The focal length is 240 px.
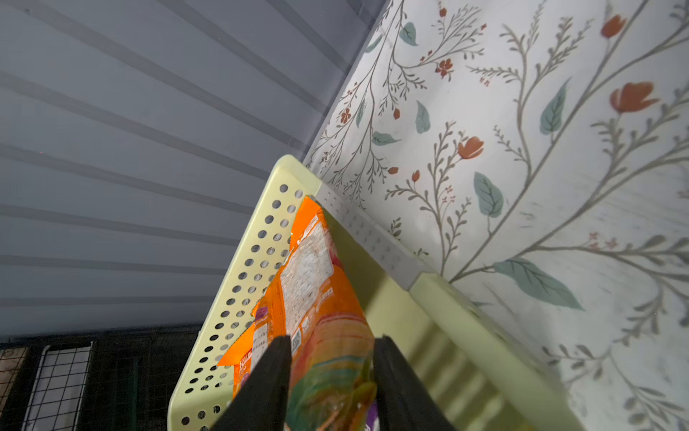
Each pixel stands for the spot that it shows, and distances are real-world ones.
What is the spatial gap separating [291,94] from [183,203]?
0.183m

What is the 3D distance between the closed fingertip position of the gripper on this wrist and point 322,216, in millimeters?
77

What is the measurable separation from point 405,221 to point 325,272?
9.7 cm

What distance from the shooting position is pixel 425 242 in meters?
0.185

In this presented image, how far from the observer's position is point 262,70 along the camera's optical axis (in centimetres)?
26.8

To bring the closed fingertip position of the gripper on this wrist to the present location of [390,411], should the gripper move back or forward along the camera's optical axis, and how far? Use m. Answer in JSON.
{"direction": "back", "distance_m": 0.025}

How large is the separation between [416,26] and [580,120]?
0.166m

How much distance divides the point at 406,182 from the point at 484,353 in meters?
0.145

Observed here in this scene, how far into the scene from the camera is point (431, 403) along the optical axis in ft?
0.202

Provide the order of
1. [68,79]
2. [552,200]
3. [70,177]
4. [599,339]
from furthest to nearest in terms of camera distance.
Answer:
[70,177]
[68,79]
[552,200]
[599,339]

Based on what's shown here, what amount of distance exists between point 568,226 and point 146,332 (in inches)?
19.52

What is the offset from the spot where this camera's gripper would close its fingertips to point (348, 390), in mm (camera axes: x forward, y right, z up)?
(-14, 4, -6)

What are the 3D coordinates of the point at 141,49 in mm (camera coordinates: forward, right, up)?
(212, -171, 134)

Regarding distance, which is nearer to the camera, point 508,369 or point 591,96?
point 508,369

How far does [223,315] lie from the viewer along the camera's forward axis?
0.234m

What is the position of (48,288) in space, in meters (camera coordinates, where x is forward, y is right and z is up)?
(0.272, -0.323, -0.082)

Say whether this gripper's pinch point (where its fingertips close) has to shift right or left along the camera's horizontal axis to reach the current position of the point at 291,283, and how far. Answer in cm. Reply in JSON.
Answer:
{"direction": "left", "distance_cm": 2.9}

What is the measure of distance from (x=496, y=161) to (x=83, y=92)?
336mm

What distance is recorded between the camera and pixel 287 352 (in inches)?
3.36

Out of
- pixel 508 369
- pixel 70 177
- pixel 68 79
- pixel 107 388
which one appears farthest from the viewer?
pixel 107 388

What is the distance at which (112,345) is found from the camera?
0.333 metres

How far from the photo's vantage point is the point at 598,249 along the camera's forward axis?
0.122 meters

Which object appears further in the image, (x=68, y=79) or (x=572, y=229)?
(x=68, y=79)

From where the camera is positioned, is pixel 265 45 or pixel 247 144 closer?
pixel 265 45

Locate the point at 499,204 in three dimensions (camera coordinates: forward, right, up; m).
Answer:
(0.156, 0.107, 0.004)

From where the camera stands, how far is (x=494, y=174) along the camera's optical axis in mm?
161

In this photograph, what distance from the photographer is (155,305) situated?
0.352 metres
